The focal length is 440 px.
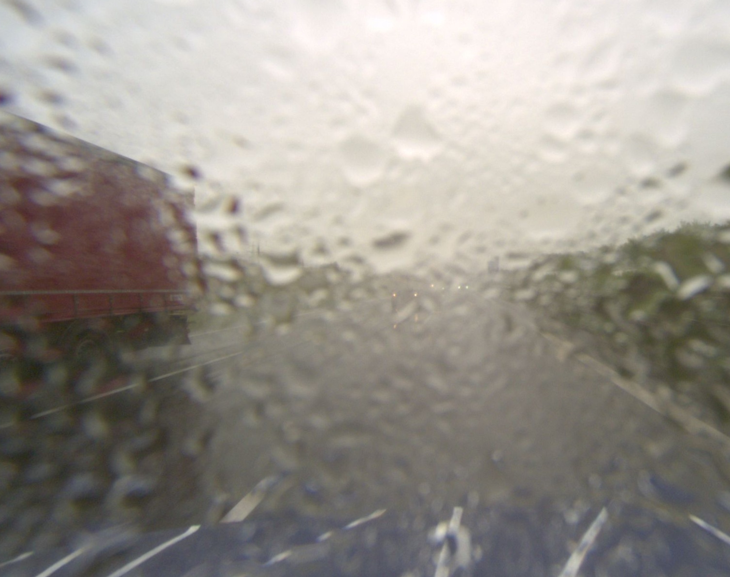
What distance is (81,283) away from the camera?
8199 mm

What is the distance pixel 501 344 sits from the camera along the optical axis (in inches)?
425

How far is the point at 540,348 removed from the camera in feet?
33.0

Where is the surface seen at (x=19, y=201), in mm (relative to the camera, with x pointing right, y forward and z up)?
(-4580, 7342, 1203)

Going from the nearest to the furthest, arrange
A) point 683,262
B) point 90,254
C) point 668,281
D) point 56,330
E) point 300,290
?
1. point 56,330
2. point 90,254
3. point 668,281
4. point 300,290
5. point 683,262

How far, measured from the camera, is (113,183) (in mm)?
8977

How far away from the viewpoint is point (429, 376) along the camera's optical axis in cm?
750

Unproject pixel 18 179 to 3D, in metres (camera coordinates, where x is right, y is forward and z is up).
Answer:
(-4.58, 7.32, 1.52)

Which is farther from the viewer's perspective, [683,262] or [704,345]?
[683,262]

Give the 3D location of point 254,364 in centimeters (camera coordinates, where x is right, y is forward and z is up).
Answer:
(-211, 996, -159)

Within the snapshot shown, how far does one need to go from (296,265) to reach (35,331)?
5507cm

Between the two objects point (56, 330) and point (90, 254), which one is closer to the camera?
point (56, 330)

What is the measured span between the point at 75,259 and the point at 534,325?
497 inches

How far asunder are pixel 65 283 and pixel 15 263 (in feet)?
2.51

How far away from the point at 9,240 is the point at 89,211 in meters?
1.44

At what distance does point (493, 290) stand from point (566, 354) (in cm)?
4314

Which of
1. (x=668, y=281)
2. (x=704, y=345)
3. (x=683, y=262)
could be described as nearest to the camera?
(x=704, y=345)

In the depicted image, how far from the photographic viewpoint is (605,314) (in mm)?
11202

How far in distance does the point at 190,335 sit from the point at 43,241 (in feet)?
12.8

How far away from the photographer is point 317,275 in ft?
203

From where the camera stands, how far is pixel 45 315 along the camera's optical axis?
25.0ft

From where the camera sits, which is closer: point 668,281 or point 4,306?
point 4,306

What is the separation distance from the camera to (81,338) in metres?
8.02
